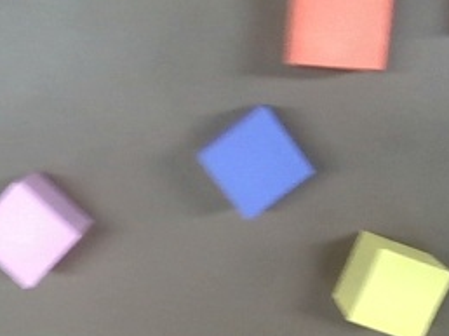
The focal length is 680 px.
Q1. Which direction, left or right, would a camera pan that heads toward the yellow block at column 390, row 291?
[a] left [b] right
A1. [b]

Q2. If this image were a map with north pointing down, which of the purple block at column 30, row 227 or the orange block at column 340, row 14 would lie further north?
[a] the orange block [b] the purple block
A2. [b]

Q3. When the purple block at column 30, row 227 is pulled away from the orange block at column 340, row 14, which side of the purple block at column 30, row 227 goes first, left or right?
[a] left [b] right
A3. [a]

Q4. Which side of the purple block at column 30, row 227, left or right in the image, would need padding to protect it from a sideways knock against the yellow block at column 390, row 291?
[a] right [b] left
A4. [a]

